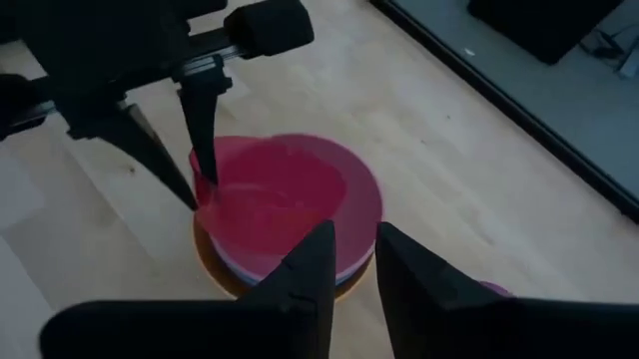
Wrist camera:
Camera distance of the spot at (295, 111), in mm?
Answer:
444 millimeters
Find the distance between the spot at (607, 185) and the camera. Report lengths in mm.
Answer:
475 millimeters
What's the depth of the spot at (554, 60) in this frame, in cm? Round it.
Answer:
176 centimeters
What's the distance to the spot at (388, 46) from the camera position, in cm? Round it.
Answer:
54 centimeters
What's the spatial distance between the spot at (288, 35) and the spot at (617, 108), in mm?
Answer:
2293 millimeters
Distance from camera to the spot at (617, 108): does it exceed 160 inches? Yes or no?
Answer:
no
